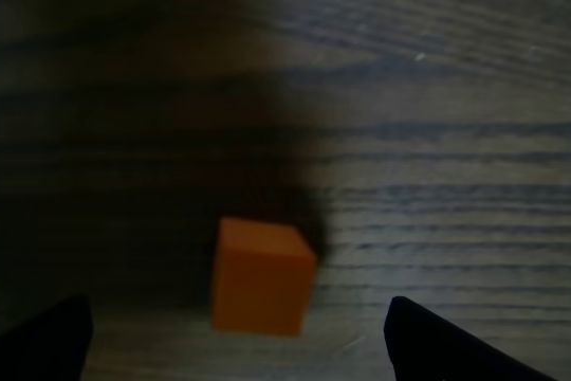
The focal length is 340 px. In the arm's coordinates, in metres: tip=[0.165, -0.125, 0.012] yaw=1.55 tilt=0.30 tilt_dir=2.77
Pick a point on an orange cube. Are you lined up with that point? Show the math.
Orange cube: at (265, 258)
Spot straight below the gripper: (235, 317)
Error right in the image: about 0.008 m
Error up in the image: about 0.018 m
Image right, in the arm's axes = (cos(yaw), sin(yaw)) = (cos(1.55), sin(1.55)) = (0.021, 1.000)
Image up, in the arm's axes = (-sin(yaw), cos(yaw)) = (-1.000, 0.021)
Move = error right * image right + error up * image up = 0.008 * (0.021, 1.000) + 0.018 * (-1.000, 0.021) = (-0.018, 0.008) m
New position = tip + move = (0.165, -0.125) + (-0.018, 0.008) = (0.147, -0.117) m
Distance to move = sqrt((-0.018)^2 + 0.008^2) = 0.01970 m
Lined up (within 0.02 m)? 0.01970 < 0.02, so yes
